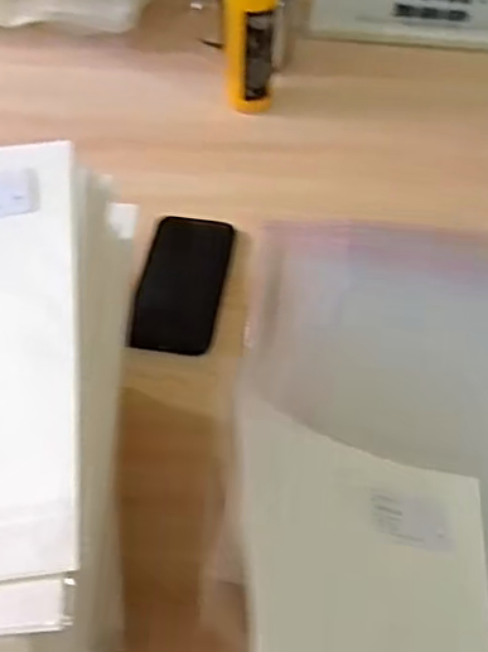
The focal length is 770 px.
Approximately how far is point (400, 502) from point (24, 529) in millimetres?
287

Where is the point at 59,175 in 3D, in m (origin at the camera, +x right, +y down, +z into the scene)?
(-0.117, -0.095, 0.487)

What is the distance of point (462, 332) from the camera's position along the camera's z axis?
653 mm

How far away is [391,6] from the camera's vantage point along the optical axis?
35.54 inches

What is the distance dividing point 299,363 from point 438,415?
116 mm

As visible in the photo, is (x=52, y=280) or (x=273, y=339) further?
(x=273, y=339)

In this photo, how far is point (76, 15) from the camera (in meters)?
0.877

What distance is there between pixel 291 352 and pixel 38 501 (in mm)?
313

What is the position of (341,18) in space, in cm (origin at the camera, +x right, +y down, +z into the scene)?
(11.4, -36.3, 90.4)

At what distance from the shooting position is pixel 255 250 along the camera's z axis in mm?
705

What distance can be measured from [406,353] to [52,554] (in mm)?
386

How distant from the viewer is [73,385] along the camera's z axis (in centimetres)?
39.6

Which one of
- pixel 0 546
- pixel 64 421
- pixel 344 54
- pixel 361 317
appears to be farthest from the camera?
pixel 344 54

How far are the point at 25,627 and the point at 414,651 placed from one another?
10.67 inches

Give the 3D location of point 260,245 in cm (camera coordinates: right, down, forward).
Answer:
(1.5, -7.4, 70.4)

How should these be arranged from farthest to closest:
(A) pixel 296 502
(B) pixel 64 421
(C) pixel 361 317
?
(C) pixel 361 317, (A) pixel 296 502, (B) pixel 64 421

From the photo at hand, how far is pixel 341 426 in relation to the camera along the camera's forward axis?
0.599 metres

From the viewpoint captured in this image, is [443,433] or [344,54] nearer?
[443,433]

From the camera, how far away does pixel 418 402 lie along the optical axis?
614 mm

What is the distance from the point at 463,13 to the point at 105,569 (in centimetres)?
74.8

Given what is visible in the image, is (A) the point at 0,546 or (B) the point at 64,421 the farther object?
(B) the point at 64,421

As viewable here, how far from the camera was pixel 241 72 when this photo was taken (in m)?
0.776

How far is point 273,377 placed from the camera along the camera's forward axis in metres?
0.615
